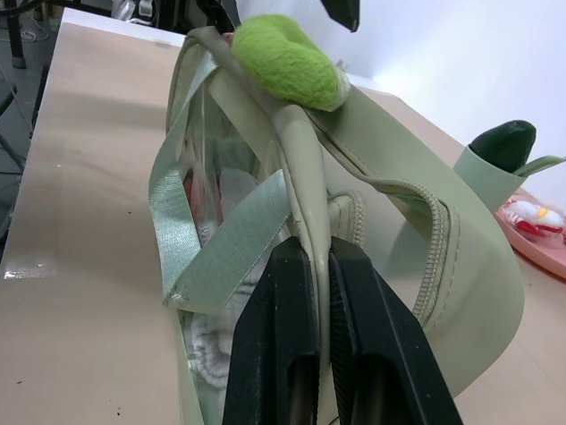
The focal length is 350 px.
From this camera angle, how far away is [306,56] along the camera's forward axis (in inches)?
4.67

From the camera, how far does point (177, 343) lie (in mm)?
211

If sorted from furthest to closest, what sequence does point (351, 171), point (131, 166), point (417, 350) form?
point (131, 166) → point (351, 171) → point (417, 350)

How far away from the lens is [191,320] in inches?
8.64

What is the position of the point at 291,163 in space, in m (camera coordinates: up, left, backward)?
(0.015, -0.003, -0.105)

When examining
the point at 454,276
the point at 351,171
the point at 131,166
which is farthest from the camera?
the point at 131,166

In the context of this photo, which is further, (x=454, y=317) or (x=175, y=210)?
(x=175, y=210)

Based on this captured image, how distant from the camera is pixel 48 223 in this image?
0.253m

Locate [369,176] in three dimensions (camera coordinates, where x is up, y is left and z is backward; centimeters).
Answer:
(1.2, -2.9, -12.0)

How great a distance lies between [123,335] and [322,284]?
171 mm

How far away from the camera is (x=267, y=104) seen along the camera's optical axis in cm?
13.1

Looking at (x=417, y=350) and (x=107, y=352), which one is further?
(x=107, y=352)

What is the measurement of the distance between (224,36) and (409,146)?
0.332ft

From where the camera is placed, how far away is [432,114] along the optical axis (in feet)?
2.765

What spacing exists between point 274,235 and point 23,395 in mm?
156

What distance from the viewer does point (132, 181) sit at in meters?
0.320

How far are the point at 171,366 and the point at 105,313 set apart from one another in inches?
2.10

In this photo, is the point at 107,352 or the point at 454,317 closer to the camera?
the point at 454,317

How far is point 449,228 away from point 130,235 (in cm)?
23.5

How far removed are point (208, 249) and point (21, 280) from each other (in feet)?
0.523

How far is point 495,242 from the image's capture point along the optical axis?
0.321ft

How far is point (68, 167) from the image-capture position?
0.307 metres

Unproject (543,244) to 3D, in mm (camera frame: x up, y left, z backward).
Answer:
(-44, -356, -485)
